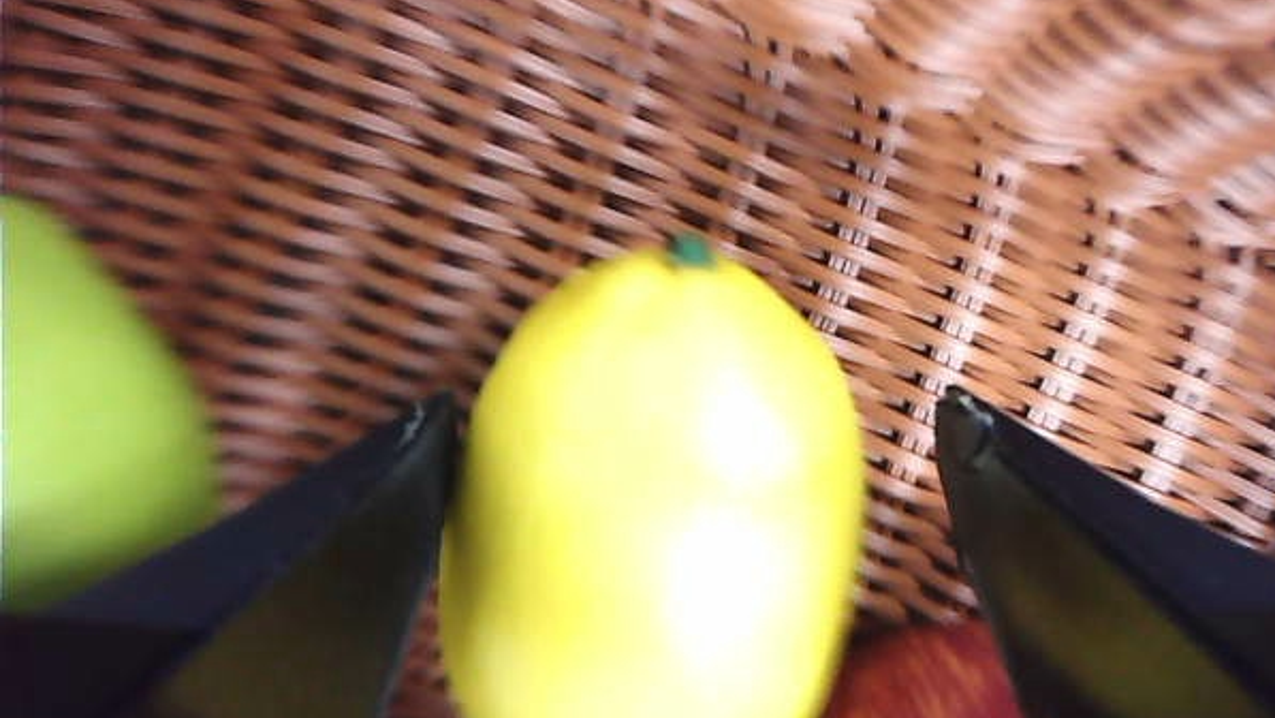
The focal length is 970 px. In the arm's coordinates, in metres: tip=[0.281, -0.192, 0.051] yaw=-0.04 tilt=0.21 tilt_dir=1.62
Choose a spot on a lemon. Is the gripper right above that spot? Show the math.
Lemon: at (652, 550)
Where the gripper would land: (698, 421)
Offset right in the image ≈ -0.005 m
Offset up in the image ≈ -0.006 m
Image right, in the arm's axes = (cos(yaw), sin(yaw)) = (cos(-0.04), sin(-0.04)) = (0.999, -0.040)
Image up, in the arm's axes = (-sin(yaw), cos(yaw)) = (0.040, 0.999)
Move = offset right × image right + offset up × image up = -0.005 × (0.999, -0.040) + (-0.006) × (0.040, 0.999) = (-0.005, -0.006) m
Target = tip + move = (0.281, -0.192) + (-0.005, -0.006) = (0.276, -0.198) m
Length of the move = √((-0.005)² + (-0.006)²) = 0.008 m
Lined up (within 0.02 m)? 0.008 < 0.02, so yes
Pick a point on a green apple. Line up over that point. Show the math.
Green apple: at (107, 449)
Where the gripper would land: (698, 421)
Offset right in the image ≈ -0.072 m
Offset up in the image ≈ 0.003 m
Image right, in the arm's axes = (cos(yaw), sin(yaw)) = (cos(-0.04), sin(-0.04)) = (0.999, -0.040)
Image up, in the arm's axes = (-sin(yaw), cos(yaw)) = (0.040, 0.999)
Move = offset right × image right + offset up × image up = -0.072 × (0.999, -0.040) + 0.003 × (0.040, 0.999) = (-0.072, 0.006) m
Target = tip + move = (0.281, -0.192) + (-0.072, 0.006) = (0.209, -0.186) m
Length of the move = √((-0.072)² + 0.006²) = 0.072 m
Lined up before moving (within 0.02 m)? 0.072 ≥ 0.02, so no
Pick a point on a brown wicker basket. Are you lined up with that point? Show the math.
Brown wicker basket: at (411, 11)
Where the gripper would land: (698, 421)
Offset right in the image ≈ -0.048 m
Offset up in the image ≈ 0.058 m
Image right, in the arm's axes = (cos(yaw), sin(yaw)) = (cos(-0.04), sin(-0.04)) = (0.999, -0.040)
Image up, in the arm's axes = (-sin(yaw), cos(yaw)) = (0.040, 0.999)
Move = offset right × image right + offset up × image up = -0.048 × (0.999, -0.040) + 0.058 × (0.040, 0.999) = (-0.046, 0.060) m
Target = tip + move = (0.281, -0.192) + (-0.046, 0.060) = (0.235, -0.132) m
Length of the move = √((-0.046)² + 0.060²) = 0.076 m
Lined up (within 0.02 m)? 0.076 ≥ 0.02, so no
